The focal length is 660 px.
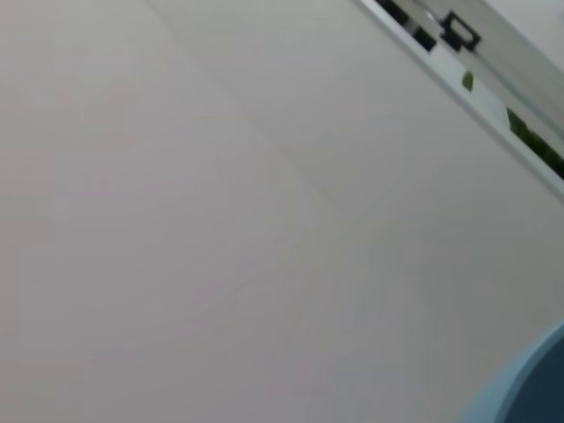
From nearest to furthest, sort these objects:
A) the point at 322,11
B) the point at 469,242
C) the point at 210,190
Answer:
the point at 210,190 → the point at 469,242 → the point at 322,11

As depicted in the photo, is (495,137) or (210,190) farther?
(495,137)

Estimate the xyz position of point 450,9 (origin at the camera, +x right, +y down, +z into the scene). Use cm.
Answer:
(48.0, -58.1, 196.1)

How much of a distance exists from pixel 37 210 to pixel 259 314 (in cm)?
20.1

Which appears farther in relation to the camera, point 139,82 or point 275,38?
point 275,38

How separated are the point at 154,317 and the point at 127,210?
10.9cm

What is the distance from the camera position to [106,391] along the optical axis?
0.46m

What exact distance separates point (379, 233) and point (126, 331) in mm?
331

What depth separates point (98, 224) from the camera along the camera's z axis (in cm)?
55.0

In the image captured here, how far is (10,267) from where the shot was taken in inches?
19.13

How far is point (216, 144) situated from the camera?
703mm

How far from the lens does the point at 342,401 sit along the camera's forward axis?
55.1cm

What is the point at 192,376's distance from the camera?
0.50 metres

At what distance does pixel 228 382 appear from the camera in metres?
0.51

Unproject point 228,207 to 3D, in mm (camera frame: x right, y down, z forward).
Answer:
(-51, -4, 638)

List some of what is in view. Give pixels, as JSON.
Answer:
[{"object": "blue bowl", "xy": [537, 412]}]

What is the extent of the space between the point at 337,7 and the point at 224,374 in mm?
742

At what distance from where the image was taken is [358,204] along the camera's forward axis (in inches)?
29.50
